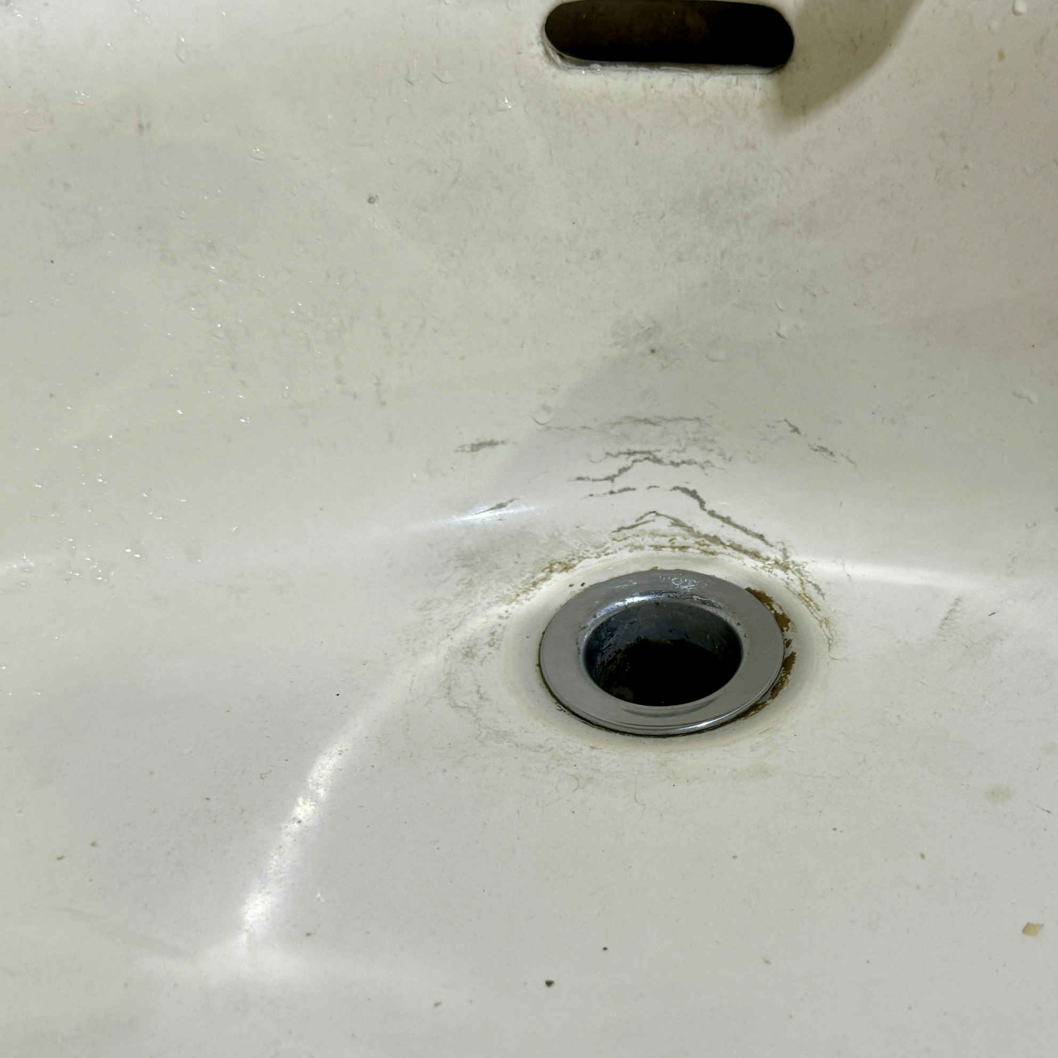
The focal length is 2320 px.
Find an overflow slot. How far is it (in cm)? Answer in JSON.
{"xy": [670, 34], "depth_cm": 59.1}
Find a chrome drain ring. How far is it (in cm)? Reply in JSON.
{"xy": [662, 652], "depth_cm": 61.8}
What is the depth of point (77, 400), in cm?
58.0
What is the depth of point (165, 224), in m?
0.57
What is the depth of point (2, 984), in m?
0.51
